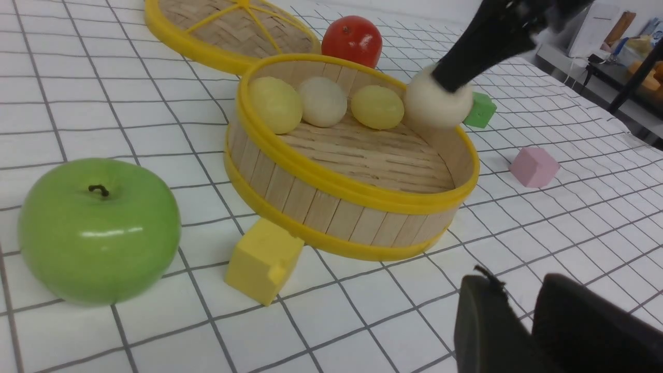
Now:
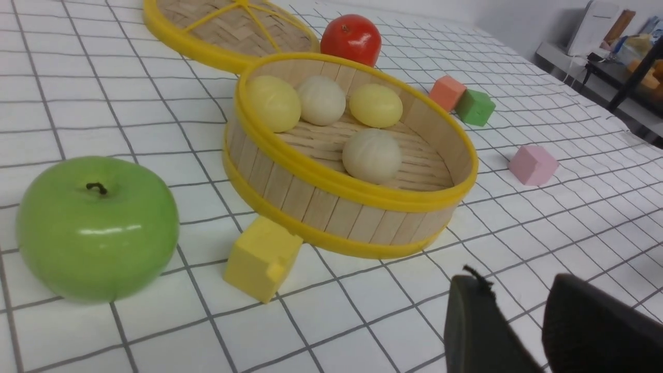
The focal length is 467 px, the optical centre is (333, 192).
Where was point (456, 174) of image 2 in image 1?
[457, 176]
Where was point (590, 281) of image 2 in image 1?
[591, 283]
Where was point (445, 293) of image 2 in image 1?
[448, 295]
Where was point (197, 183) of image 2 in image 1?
[198, 184]
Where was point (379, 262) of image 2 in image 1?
[380, 264]
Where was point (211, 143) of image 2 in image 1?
[213, 144]
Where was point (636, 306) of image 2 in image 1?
[636, 309]
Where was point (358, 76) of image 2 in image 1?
[360, 78]
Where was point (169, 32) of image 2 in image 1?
[170, 33]
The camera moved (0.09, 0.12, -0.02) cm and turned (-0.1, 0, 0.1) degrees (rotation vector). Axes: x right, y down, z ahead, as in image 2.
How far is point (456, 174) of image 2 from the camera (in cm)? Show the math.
Same point in image 1: (457, 176)
Lens distortion: small
Corrected for the turn = (457, 176) rotated by (0.1, 0, -0.1) degrees = (457, 175)
Shift in x = 457 - 456 = 1 px, too small to triangulate
Estimated depth ~ 42.5 cm
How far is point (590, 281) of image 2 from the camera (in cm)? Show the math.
Same point in image 1: (591, 283)
Lens distortion: small
Corrected for the turn = (591, 283) rotated by (0.1, 0, -0.1) degrees = (591, 282)
Shift in x = 591 - 590 = 1 px, too small to triangulate
Estimated depth ~ 43.7 cm
